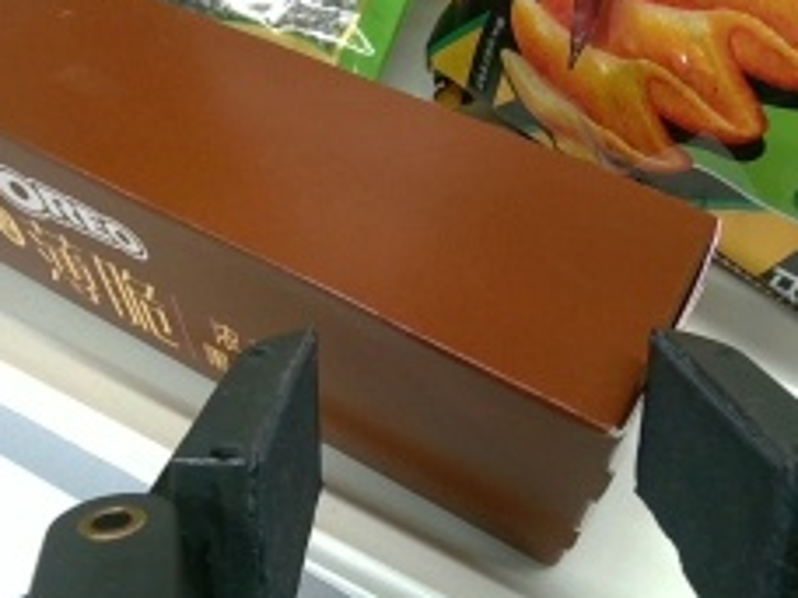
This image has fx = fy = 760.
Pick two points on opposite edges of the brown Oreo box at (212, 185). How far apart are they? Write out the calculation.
True size: about 6.6 cm
Endpoints: (141, 338), (278, 47)
Size in the image = sqrt((278 - 141)^2 + (338 - 47)^2) = 322 px
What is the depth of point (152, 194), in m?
0.124
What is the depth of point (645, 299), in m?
0.115
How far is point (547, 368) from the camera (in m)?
0.107
